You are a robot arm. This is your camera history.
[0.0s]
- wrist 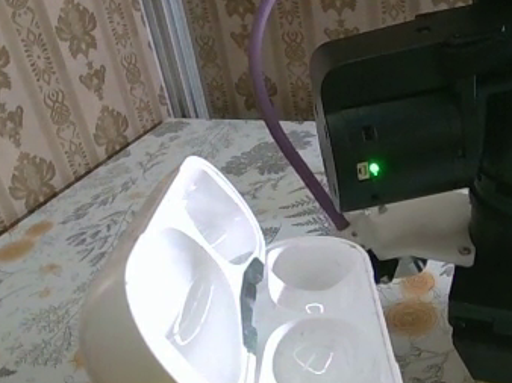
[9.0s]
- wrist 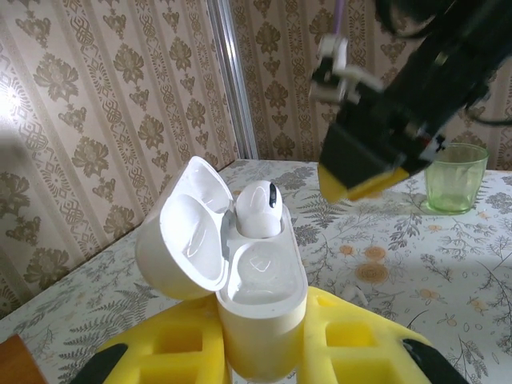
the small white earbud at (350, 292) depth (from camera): 361 mm
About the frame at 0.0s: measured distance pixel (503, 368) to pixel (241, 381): 272 mm
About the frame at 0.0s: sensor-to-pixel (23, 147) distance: 691 mm
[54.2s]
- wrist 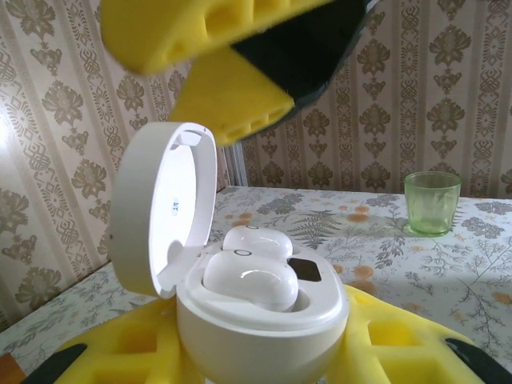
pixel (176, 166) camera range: 84 mm
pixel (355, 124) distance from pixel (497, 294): 464 mm
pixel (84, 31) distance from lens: 546 mm
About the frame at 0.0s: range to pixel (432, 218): 308 mm
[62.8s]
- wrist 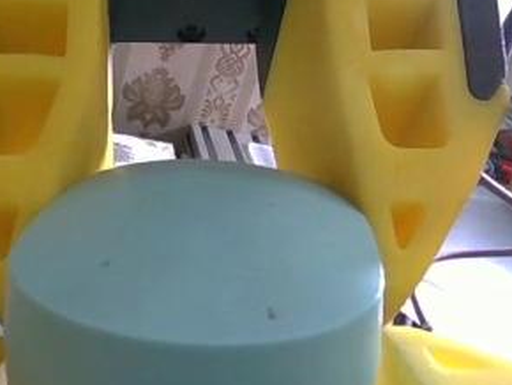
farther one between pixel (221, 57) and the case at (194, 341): pixel (221, 57)
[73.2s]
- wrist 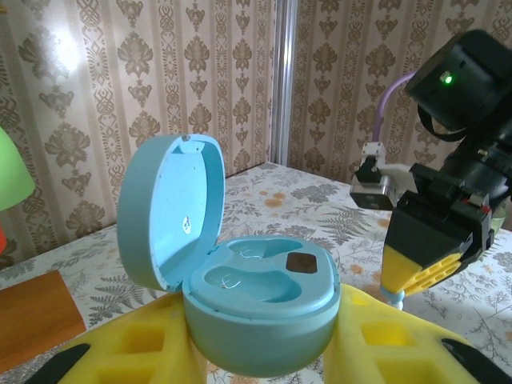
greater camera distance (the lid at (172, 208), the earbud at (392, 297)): the earbud
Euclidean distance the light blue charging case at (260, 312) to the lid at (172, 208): 43 mm
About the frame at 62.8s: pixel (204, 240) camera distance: 72 mm
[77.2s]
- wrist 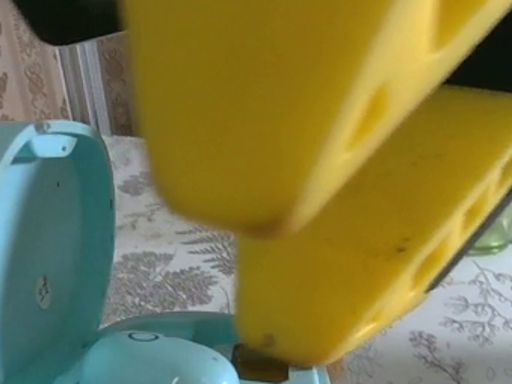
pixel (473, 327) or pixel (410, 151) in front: pixel (410, 151)
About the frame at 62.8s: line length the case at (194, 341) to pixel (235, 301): 7 mm
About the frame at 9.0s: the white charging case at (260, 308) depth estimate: 65 mm
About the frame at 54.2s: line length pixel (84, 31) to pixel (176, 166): 611 mm
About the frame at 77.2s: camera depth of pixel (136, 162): 699 mm
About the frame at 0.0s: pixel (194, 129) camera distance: 829 mm
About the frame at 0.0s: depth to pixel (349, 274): 99 mm
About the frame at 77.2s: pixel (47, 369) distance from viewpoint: 84 mm
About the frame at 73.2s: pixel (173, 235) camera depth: 93 mm
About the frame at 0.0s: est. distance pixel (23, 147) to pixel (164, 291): 671 mm
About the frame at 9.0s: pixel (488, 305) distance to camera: 323 mm
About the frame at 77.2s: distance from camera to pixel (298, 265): 92 mm
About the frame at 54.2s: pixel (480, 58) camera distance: 581 mm
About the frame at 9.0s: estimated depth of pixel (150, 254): 61 mm
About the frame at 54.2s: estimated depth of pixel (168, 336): 64 mm
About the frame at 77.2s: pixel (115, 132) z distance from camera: 861 mm
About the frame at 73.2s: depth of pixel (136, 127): 588 mm
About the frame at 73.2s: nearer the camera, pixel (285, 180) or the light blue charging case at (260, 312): the light blue charging case at (260, 312)
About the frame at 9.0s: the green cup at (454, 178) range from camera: 439 mm
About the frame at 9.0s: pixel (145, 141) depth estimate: 643 mm
